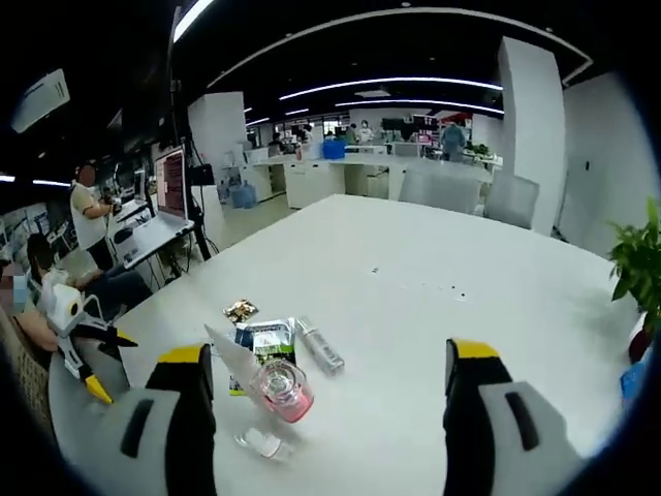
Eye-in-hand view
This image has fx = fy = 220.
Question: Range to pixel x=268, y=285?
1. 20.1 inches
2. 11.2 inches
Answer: 1

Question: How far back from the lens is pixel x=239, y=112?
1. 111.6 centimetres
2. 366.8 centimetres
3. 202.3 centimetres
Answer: 2

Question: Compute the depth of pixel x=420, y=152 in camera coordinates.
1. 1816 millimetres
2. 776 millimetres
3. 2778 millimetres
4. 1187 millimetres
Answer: 3

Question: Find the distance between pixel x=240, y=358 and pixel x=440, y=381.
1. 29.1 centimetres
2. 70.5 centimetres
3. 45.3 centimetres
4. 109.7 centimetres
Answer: 1

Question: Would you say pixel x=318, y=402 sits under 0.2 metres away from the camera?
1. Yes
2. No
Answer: 2

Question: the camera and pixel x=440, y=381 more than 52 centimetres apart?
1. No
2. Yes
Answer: 1

